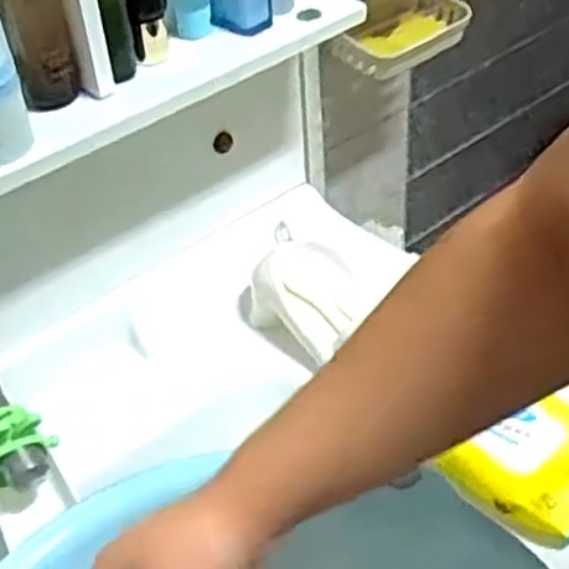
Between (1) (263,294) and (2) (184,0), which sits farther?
(1) (263,294)

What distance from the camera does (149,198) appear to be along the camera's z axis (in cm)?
73.7

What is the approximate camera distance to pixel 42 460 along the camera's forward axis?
0.550 m

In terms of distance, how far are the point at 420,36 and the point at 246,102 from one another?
18.1cm

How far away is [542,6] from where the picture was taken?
1.034m

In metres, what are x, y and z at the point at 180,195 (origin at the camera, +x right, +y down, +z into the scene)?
(-0.096, -0.082, 0.765)

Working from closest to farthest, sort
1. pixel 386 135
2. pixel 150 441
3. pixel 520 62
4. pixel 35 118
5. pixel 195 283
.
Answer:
1. pixel 35 118
2. pixel 150 441
3. pixel 195 283
4. pixel 386 135
5. pixel 520 62

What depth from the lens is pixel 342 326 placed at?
0.722 metres

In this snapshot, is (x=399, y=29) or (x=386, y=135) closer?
(x=399, y=29)

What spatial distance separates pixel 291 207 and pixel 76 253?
223 mm

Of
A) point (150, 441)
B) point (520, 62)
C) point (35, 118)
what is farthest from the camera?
point (520, 62)

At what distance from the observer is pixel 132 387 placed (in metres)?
0.749

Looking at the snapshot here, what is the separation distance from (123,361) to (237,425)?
4.82 inches

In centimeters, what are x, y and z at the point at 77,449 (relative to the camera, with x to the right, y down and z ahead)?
(-17.4, 13.9, 69.1)

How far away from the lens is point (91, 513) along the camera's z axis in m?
0.494

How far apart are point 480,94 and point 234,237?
16.35 inches

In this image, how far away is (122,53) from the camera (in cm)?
59.5

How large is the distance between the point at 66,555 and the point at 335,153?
0.555 meters

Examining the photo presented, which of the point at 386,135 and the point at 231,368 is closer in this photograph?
the point at 231,368

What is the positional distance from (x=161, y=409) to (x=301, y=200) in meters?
0.259

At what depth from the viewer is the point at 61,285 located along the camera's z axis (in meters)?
0.724

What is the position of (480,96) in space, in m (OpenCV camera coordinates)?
(0.236, -0.229, 1.039)

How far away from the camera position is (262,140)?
2.581ft
